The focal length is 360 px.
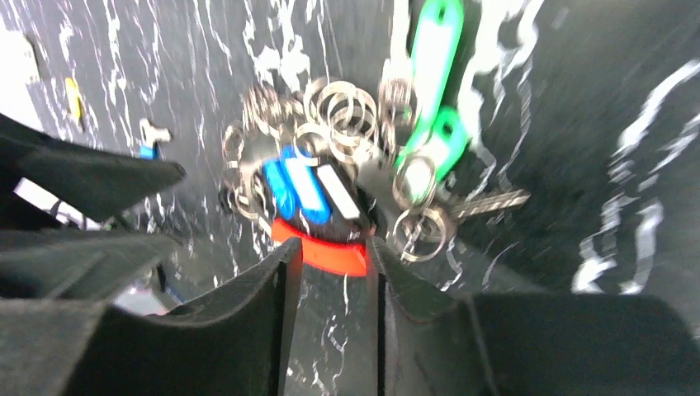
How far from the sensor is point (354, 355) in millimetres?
248

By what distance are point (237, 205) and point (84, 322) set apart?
0.248 meters

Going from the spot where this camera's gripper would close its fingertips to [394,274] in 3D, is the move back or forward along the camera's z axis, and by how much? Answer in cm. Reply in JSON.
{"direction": "back", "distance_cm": 5.1}

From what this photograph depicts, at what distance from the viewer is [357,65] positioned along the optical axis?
0.160 m

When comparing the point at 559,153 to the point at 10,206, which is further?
the point at 10,206

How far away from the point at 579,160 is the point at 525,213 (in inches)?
1.08

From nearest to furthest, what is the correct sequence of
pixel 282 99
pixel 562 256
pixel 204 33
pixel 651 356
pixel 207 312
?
pixel 651 356
pixel 207 312
pixel 562 256
pixel 282 99
pixel 204 33

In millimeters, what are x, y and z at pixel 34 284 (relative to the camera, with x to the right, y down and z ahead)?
(-157, 41, 176)

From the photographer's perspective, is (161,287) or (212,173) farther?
(161,287)

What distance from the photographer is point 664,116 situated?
101 millimetres

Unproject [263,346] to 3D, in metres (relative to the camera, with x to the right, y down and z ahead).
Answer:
(-0.021, 0.035, 0.087)

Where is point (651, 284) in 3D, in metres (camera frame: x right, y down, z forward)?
(0.101, 0.028, 0.118)

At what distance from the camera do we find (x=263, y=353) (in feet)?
0.284

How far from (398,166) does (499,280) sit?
0.067 meters

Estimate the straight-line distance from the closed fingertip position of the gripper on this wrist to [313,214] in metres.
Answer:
0.063

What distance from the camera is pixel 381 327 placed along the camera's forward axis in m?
0.100

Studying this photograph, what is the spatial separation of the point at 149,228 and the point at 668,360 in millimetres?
483

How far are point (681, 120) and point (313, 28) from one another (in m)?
0.142

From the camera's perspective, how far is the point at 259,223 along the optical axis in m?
0.262

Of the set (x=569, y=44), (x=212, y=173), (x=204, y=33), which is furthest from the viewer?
(x=212, y=173)

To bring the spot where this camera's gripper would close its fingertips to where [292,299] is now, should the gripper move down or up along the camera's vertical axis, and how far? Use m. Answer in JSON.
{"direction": "down", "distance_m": 0.019}

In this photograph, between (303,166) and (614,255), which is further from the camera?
(303,166)

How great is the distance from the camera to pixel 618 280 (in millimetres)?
124

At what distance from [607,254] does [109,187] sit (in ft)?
0.896

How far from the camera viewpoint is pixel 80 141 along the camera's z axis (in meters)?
0.485

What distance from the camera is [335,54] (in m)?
0.165

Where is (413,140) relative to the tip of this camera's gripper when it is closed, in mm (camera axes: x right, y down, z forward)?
(35, -44, 4)
